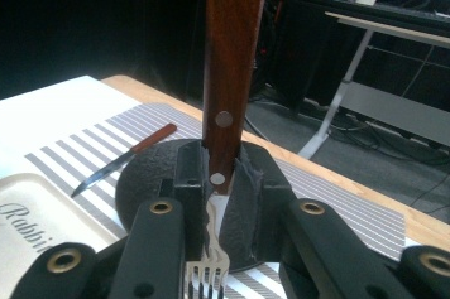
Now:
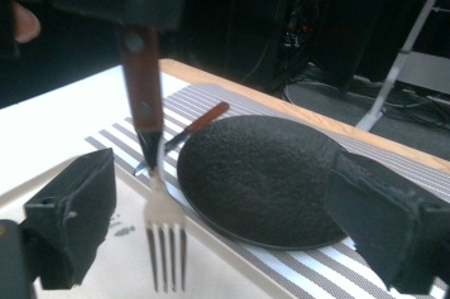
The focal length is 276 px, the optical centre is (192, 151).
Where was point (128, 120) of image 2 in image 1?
[73, 138]
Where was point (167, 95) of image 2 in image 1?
[117, 113]
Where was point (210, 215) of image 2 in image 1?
hidden
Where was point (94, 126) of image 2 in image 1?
[37, 143]
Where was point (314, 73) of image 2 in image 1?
[270, 94]
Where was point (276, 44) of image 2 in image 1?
hidden
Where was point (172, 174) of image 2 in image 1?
[112, 196]
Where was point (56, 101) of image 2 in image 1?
out of view
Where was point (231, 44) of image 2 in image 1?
[193, 62]
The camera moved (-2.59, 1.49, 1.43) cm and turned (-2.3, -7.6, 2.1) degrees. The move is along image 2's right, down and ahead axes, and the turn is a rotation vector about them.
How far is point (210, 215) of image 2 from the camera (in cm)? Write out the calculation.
Same point in image 1: hidden, so can't triangulate
Depth ≈ 26.2 cm
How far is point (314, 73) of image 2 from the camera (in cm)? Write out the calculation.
Same point in image 1: (270, 94)
Lens distortion: small
With the camera's turn undone = (270, 94) rotated by (2.3, 7.6, -2.1) degrees = (310, 76)
Shift in x = 310 − 314 = -4 px, too small to triangulate
Depth ≈ 198.4 cm
